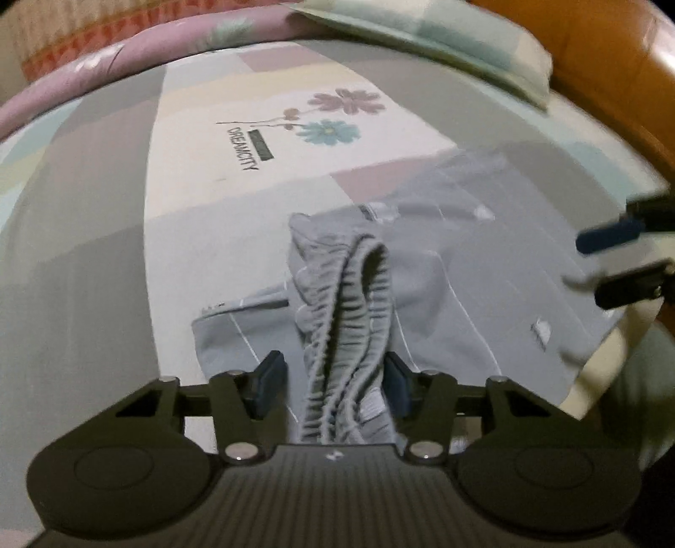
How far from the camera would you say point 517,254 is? 22.2 cm
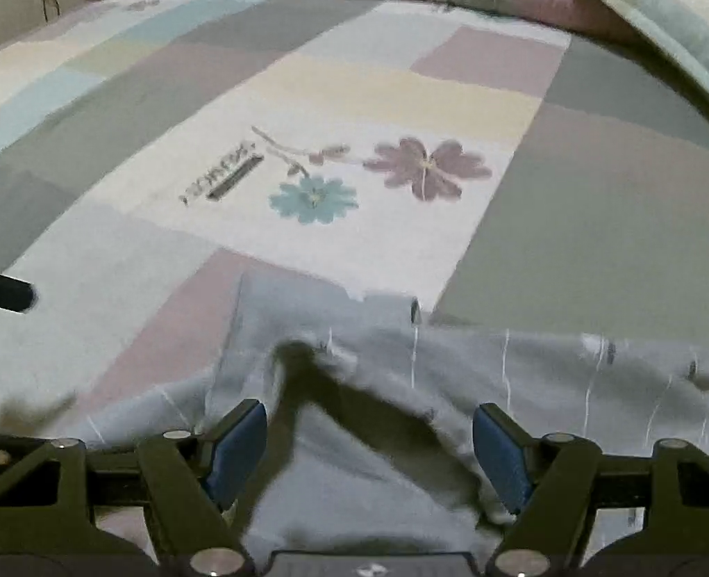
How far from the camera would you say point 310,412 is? 21.2 cm
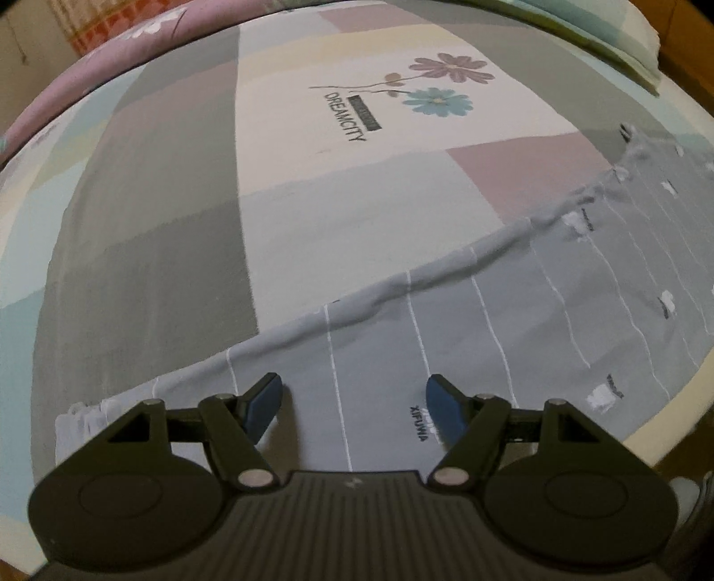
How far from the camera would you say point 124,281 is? 21.4 cm
